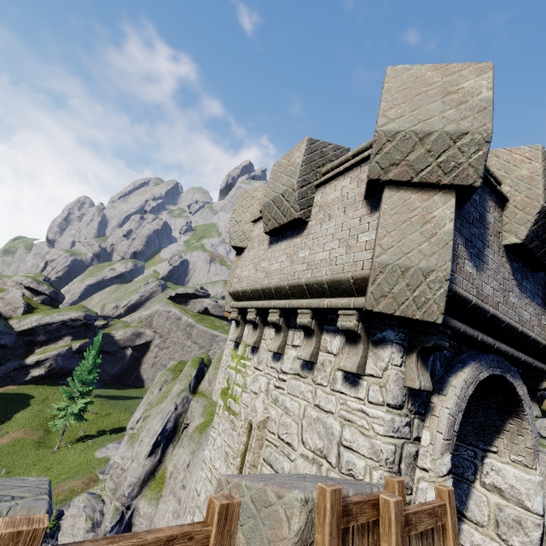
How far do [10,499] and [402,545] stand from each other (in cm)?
267

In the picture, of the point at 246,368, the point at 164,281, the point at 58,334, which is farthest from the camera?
the point at 164,281

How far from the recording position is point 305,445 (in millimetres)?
4223

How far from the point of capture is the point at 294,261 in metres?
5.36

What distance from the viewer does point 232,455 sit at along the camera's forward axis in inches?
227

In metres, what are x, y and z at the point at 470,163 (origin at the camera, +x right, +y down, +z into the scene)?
(2.47, -1.37, 3.42)

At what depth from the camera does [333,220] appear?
4762 mm

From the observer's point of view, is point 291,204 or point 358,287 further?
point 291,204

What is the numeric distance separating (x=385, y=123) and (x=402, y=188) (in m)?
0.90

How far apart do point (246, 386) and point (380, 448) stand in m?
3.51

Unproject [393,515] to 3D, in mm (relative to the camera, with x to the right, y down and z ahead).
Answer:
(947, 1903, 2141)

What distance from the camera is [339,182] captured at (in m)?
4.98

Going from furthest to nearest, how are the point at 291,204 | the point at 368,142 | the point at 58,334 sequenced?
1. the point at 58,334
2. the point at 291,204
3. the point at 368,142

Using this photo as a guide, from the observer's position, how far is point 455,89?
3.62 meters

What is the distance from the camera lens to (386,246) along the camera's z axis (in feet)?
11.5

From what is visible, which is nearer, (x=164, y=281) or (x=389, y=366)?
(x=389, y=366)

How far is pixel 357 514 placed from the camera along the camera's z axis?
85.7 inches

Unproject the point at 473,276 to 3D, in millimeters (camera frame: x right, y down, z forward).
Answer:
(2862, 55, 3889)

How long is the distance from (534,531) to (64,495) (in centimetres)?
2676

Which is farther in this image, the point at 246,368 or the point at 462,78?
the point at 246,368

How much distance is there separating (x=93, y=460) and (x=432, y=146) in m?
35.6

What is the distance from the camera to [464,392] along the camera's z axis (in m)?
3.86

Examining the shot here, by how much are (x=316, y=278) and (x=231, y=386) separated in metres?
3.96
